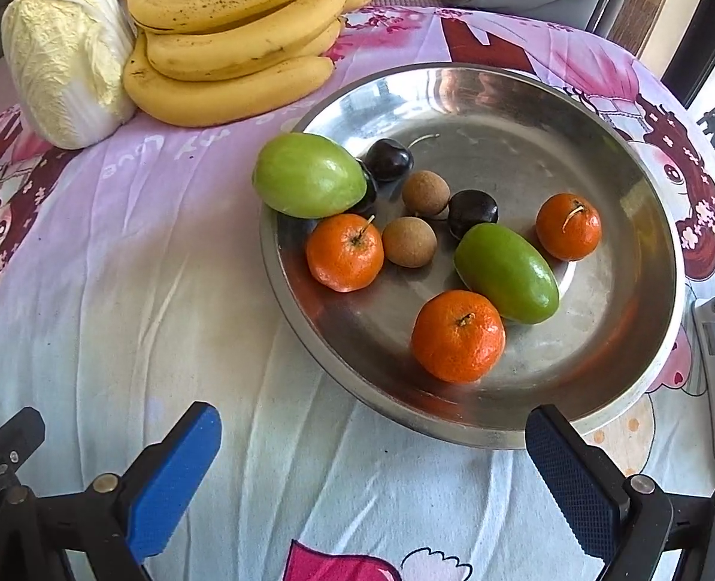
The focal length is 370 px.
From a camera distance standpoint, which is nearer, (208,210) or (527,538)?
(527,538)

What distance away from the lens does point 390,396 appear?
135 millimetres

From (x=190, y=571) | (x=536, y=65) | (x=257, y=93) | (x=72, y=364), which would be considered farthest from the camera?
(x=536, y=65)

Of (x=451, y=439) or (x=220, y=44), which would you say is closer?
(x=451, y=439)

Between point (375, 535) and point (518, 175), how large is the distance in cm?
21.8

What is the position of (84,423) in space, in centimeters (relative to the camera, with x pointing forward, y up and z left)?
(15.5, -7.3, 15.4)

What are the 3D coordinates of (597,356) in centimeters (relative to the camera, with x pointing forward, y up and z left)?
(15.8, -3.4, -12.3)

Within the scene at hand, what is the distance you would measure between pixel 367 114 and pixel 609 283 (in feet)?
0.588

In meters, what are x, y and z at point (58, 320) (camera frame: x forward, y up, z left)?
(0.182, -0.018, 0.197)

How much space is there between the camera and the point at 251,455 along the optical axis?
0.150 metres

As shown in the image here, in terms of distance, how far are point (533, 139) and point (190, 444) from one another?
0.260 m

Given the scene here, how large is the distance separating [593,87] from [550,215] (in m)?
0.210

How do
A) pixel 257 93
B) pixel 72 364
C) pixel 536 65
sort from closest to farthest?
1. pixel 72 364
2. pixel 257 93
3. pixel 536 65

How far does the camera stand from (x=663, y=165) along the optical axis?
0.210 metres

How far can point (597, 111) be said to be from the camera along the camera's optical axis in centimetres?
23.8

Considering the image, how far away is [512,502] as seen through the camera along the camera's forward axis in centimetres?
13.4

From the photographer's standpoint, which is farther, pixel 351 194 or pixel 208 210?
pixel 208 210

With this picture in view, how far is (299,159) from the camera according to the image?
0.146m

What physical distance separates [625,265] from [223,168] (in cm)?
26.1

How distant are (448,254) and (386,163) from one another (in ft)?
0.208

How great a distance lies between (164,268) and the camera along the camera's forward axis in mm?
194

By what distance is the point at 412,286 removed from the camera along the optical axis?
0.184m

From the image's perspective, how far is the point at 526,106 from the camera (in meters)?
0.214
